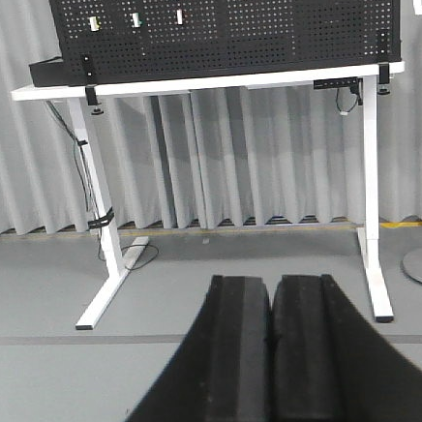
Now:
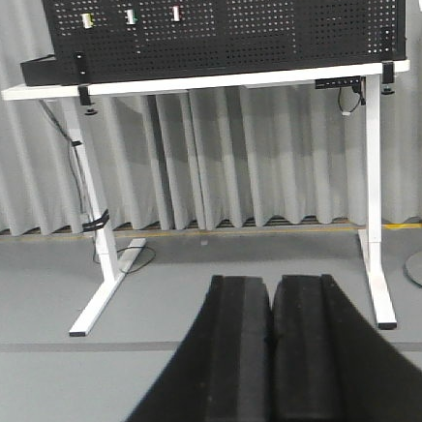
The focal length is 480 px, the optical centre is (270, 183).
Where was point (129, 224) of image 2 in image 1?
[132, 222]
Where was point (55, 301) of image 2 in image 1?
[61, 297]
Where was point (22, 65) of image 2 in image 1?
[30, 66]
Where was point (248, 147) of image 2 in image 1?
[248, 147]
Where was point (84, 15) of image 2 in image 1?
[91, 19]
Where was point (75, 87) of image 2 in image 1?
[83, 88]
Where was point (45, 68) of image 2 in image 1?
[53, 69]
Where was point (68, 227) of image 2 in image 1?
[72, 226]
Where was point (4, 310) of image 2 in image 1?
[11, 305]
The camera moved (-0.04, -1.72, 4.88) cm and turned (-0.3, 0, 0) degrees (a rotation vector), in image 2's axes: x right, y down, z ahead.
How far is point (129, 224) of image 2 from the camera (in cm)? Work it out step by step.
Same point in image 1: (132, 222)
Lens distortion: small
With the camera's turn undone = (132, 222) rotated by (0.3, 0, 0) degrees = (132, 219)
Shift in y = 219 - 224 = -5 px, too small to triangulate
Estimated depth ≈ 241.6 cm
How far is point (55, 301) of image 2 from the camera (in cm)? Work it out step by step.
Same point in image 1: (61, 297)
Lens distortion: small
With the camera's turn undone = (61, 297) rotated by (0.3, 0, 0) degrees = (61, 294)
Shift in y = 294 - 301 = -7 px, too small to triangulate
Estimated depth ≈ 186.6 cm
